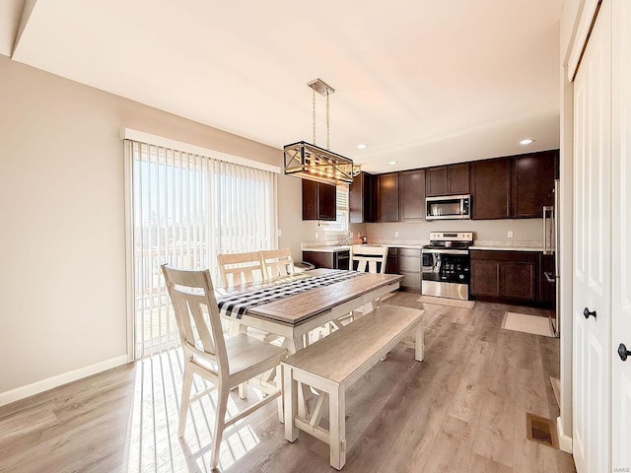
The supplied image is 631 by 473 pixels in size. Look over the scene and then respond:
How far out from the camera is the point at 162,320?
3086 millimetres

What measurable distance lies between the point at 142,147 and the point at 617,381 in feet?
11.6

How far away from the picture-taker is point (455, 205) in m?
5.12

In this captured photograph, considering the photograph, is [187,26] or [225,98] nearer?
[187,26]

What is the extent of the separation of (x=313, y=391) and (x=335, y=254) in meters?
2.56

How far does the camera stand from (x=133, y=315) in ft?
8.94

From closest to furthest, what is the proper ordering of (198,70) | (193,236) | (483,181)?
(198,70) → (193,236) → (483,181)

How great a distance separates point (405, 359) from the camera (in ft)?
8.87

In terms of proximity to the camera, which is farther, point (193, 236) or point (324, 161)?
point (193, 236)

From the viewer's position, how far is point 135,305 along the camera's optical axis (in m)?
2.74

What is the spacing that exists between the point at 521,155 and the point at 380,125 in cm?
282

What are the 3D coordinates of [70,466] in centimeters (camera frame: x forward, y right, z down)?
(150, -131, 123)

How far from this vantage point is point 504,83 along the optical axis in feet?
8.01

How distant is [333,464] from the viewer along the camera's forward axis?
147cm

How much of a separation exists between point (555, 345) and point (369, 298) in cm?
227

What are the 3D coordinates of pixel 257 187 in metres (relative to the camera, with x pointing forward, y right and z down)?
(3.97, -0.81, -0.69)

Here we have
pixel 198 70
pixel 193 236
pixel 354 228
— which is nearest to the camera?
pixel 198 70

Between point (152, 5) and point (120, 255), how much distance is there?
2.05 meters

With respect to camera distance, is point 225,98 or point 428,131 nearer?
point 225,98

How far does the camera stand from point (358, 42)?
1.90 metres

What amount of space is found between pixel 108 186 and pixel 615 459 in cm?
351

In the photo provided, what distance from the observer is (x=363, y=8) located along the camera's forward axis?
1.61 metres

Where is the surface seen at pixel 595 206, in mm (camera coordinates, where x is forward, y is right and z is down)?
(1138, 1132, -122)
